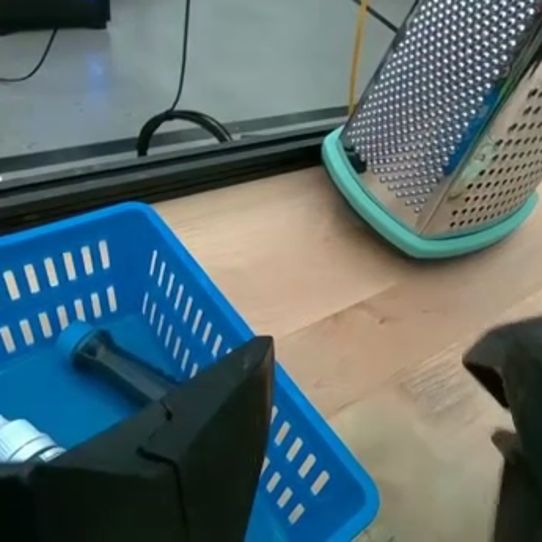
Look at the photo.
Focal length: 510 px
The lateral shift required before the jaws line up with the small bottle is 12.1 cm to the left.
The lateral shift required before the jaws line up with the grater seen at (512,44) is 6.6 cm to the right.
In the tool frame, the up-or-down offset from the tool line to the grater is 7.0 cm up.
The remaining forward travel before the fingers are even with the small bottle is 4.4 cm.
